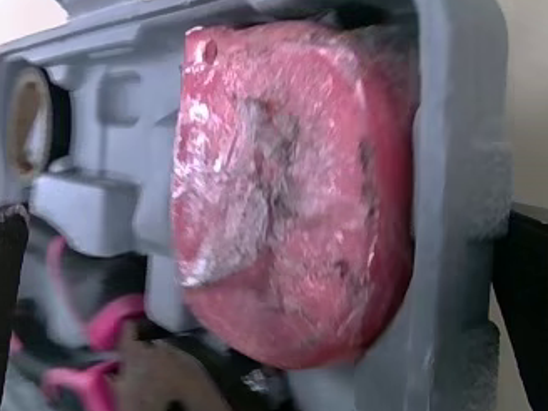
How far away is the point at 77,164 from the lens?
0.189 metres

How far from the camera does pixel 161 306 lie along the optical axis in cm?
15.1

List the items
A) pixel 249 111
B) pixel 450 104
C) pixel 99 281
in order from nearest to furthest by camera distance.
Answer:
pixel 450 104, pixel 249 111, pixel 99 281

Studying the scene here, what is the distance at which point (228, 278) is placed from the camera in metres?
0.110

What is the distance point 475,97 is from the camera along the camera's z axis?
0.084 metres

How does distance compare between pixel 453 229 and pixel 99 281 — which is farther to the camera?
pixel 99 281

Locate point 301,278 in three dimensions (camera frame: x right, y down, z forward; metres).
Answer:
(0.004, 0.010, 0.097)

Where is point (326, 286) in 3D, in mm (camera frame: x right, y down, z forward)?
(7, 11, 93)

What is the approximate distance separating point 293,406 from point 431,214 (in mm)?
55

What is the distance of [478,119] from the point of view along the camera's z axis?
8.5 cm

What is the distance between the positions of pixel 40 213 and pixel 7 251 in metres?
0.103

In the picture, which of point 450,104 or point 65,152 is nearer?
point 450,104

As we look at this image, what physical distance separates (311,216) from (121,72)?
0.319ft

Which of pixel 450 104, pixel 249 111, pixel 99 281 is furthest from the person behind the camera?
pixel 99 281

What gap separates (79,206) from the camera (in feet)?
0.556

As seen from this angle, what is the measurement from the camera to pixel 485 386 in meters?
0.096

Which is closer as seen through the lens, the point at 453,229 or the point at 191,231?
the point at 453,229

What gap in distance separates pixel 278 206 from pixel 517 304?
0.035 meters

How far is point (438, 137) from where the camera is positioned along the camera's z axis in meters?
0.081

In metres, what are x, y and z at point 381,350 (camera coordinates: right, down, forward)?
(0.015, 0.020, 0.094)

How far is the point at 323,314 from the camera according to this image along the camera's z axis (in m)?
0.094

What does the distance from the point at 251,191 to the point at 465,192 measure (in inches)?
1.34

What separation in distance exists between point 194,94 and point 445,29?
0.163ft
